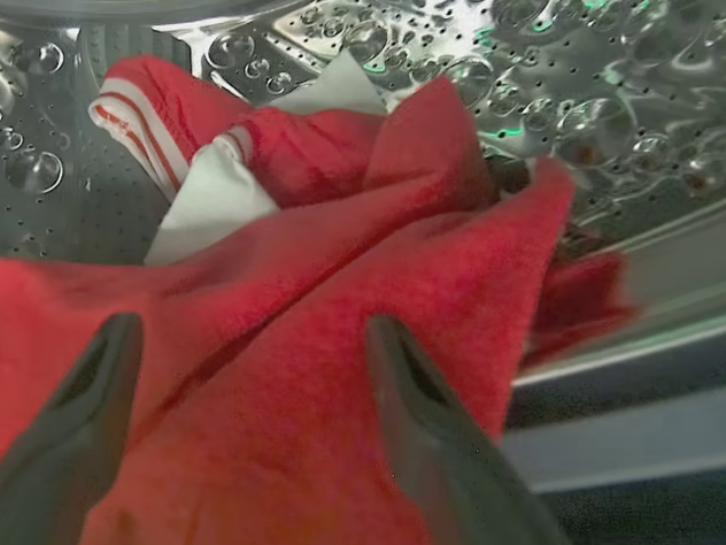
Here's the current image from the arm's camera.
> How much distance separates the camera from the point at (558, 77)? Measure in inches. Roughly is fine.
10 inches
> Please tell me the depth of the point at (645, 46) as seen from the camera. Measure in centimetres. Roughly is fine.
24 centimetres
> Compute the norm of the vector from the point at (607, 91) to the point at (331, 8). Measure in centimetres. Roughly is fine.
15 centimetres
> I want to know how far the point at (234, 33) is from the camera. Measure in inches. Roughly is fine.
12 inches
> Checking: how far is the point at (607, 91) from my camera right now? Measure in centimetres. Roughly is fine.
25 centimetres
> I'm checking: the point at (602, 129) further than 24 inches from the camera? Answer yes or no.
no
